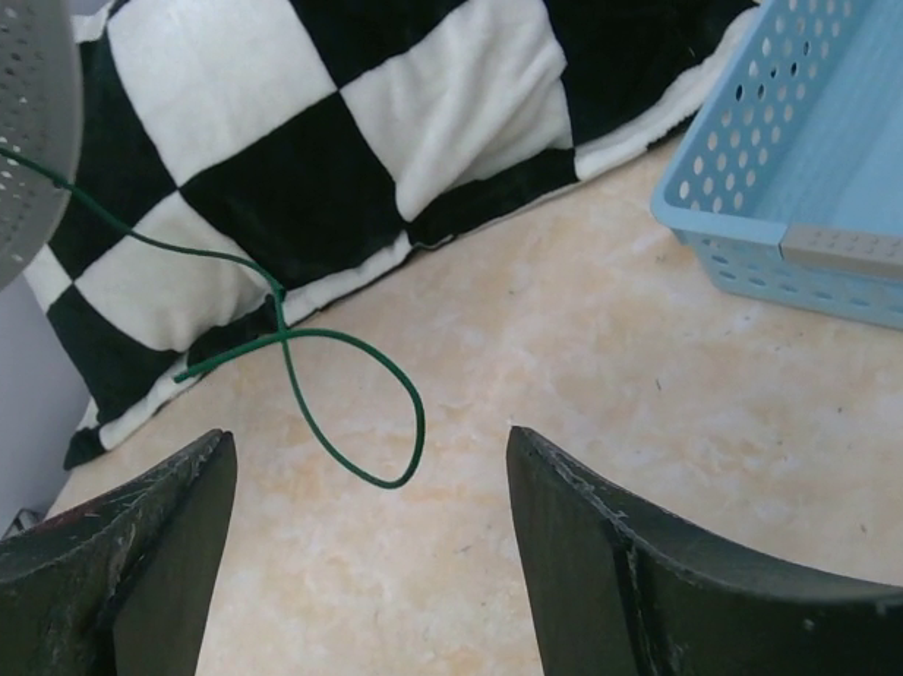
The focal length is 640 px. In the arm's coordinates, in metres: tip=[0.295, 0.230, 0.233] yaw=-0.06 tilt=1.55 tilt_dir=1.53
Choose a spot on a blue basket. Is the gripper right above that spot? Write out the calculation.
Blue basket: pixel (833, 190)
Spot straight below the gripper: (659, 641)
Gap right in the picture: about 0.150 m
Gap up in the picture: about 0.196 m
Picture right, in the arm's axes = (cos(yaw), sin(yaw)) = (cos(-0.06), sin(-0.06)) = (0.998, -0.060)
Picture up, in the arm's axes = (-sin(yaw), cos(yaw)) = (0.060, 0.998)
Move = gap right * picture right + gap up * picture up = 0.150 * (0.998, -0.060) + 0.196 * (0.060, 0.998) = (0.161, 0.187) m
Goal = tip + move = (0.295, 0.230) + (0.161, 0.187) = (0.456, 0.417) m
Distance to move = sqrt(0.161^2 + 0.187^2) = 0.247 m
Lined up (within 0.02 m)? 0.247 >= 0.02, so no
